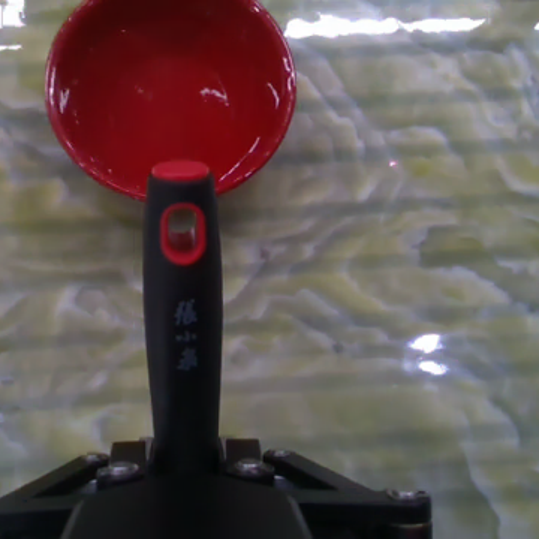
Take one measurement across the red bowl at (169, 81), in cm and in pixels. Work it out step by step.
Actual size ≈ 16.1 cm
Edges: (47, 100), (295, 100)
Size in pixels = 295 − 47 = 248 px
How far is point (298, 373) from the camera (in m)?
0.458
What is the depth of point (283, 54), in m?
0.447
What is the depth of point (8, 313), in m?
0.459
